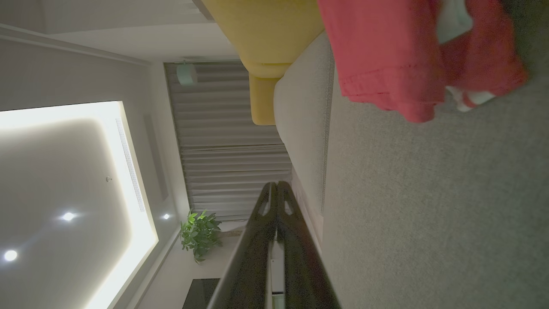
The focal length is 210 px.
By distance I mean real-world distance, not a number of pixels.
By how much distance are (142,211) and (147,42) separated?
2407 mm

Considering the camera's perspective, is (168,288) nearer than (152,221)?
Yes

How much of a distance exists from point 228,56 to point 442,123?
3.461m

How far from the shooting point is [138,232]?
10.526ft

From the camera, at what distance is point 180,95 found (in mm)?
3524

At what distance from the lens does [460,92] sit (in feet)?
0.377

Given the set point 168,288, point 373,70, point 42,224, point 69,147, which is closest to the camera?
point 373,70

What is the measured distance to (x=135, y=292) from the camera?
2719 mm

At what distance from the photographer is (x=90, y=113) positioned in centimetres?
235.0

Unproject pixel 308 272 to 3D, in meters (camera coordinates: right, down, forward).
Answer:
(0.009, 0.029, 0.060)

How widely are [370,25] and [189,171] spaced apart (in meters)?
4.228

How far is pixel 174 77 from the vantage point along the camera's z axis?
3.426 meters

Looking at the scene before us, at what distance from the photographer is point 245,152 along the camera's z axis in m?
3.913

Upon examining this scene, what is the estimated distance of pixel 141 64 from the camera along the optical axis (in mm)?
3143

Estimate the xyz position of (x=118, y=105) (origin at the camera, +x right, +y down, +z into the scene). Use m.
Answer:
(-2.019, -0.857, 2.677)

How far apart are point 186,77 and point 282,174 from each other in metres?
2.266

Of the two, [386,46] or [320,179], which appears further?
[320,179]

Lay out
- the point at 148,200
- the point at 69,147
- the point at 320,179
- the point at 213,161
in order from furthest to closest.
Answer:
the point at 213,161, the point at 148,200, the point at 69,147, the point at 320,179

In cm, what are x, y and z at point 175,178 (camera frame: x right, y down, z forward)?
(-187.7, 13.5, 398.5)

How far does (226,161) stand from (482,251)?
3.990m

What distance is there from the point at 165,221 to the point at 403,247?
435.1 cm

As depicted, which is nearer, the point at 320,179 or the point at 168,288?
the point at 320,179

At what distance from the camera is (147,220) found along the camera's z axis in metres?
3.311
